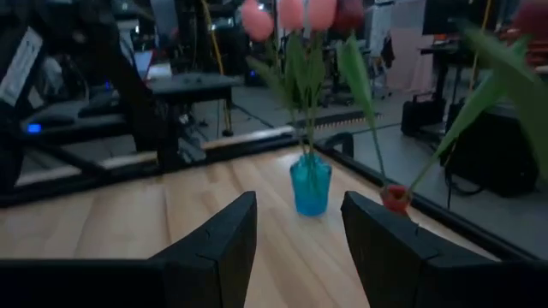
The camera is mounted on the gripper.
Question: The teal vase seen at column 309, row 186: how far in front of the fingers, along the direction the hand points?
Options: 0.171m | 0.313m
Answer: 0.313m

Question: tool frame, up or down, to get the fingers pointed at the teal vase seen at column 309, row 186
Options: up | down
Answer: down

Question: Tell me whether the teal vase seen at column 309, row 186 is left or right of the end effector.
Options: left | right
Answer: right

